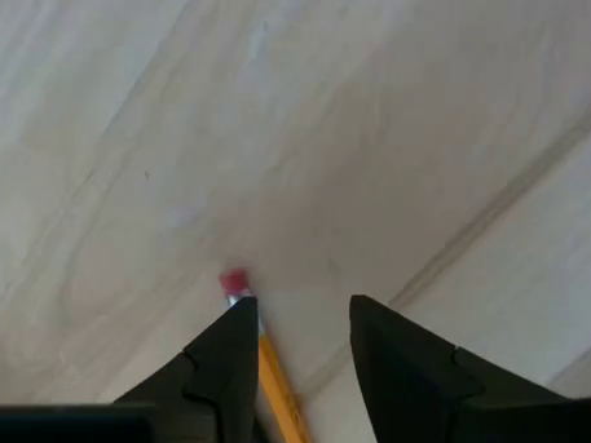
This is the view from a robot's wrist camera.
How far is the orange pencil at pixel 278,389 displaced sideways from the gripper fingers? Reply in plain English. It comes to 0.5 centimeters left.
Along the approach vector, what's the offset from the TCP to the orange pencil at pixel 278,389? Reply in plain English. 0.8 centimeters from the fingertips.
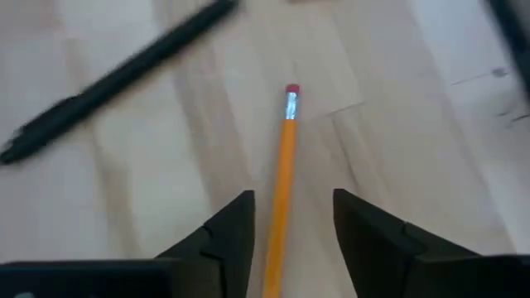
How far is the black pen at pixel 116,79 displaced sideways from the gripper fingers? Reply in plain English. It comes to 8.6 centimeters left.
Along the approach vector, what's the offset from the TCP to the black pen at pixel 116,79? Reply in plain English. 4.2 centimeters from the fingertips.
